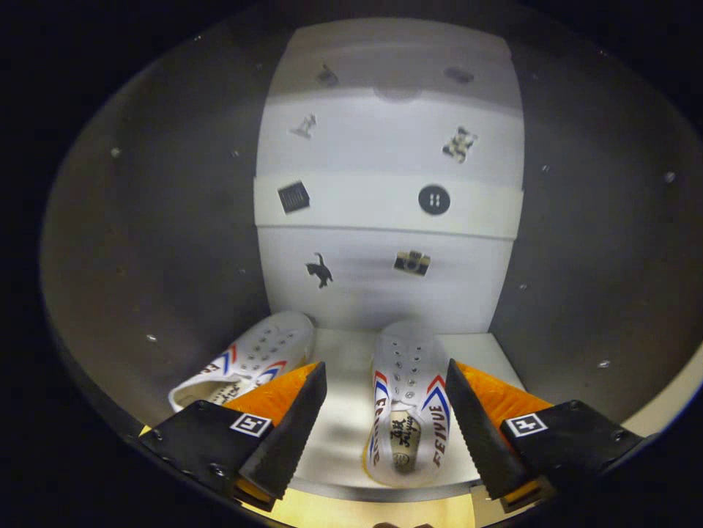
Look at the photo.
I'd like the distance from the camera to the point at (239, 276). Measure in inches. 12.8
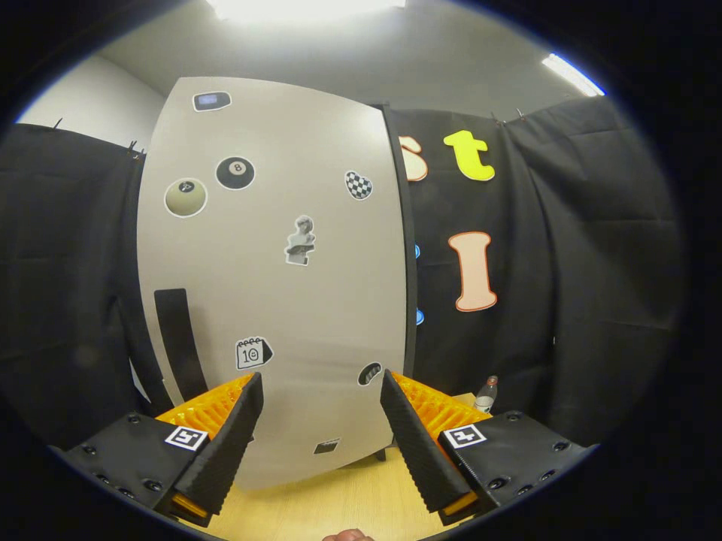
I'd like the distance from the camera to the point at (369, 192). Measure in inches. 13.2
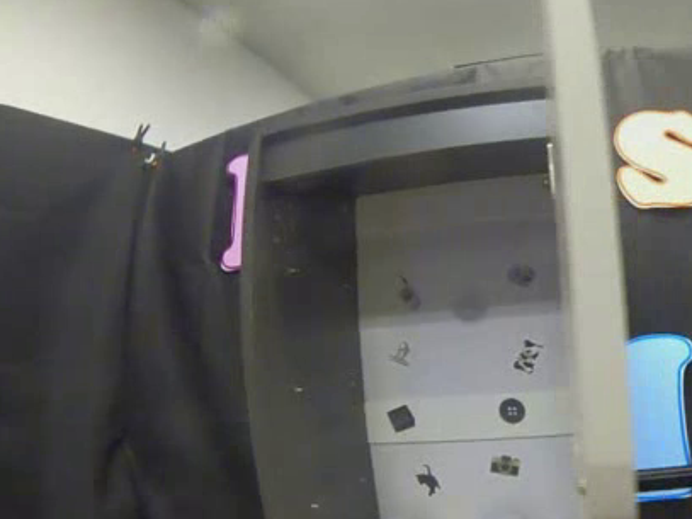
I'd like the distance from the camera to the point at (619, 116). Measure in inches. 37.3
